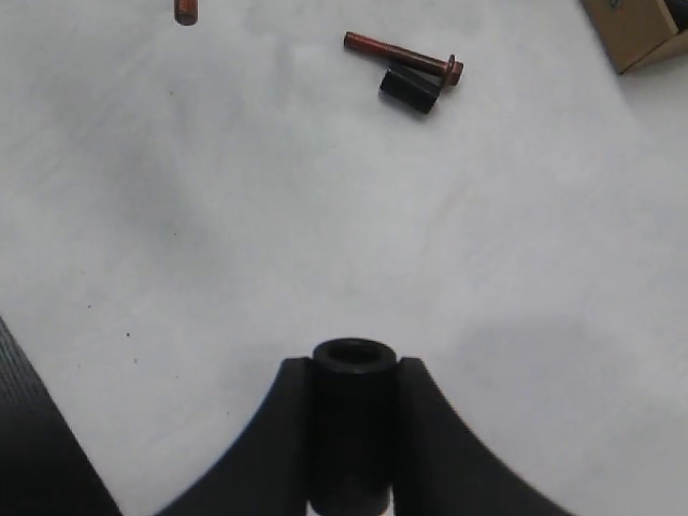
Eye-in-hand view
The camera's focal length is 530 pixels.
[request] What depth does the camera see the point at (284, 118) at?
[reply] 30.7 centimeters
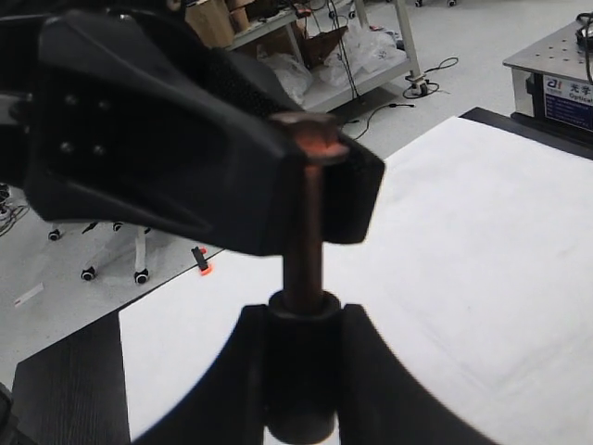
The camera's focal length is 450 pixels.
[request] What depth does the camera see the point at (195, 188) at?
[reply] 9.4 centimeters
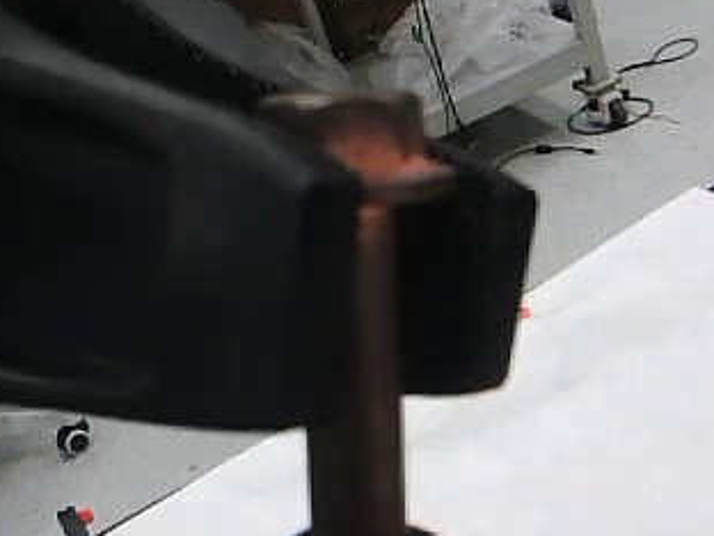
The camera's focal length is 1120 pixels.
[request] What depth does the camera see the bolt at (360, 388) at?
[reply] 10.0 centimeters
